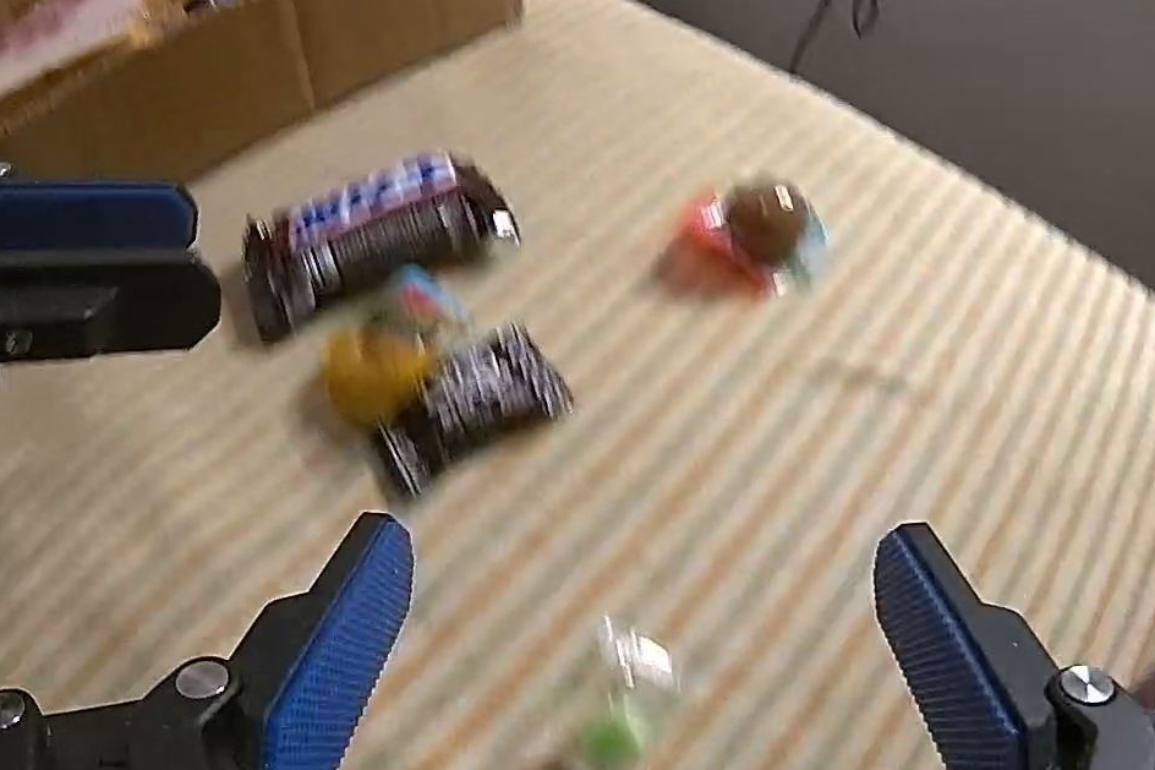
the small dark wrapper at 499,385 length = 2.0 in
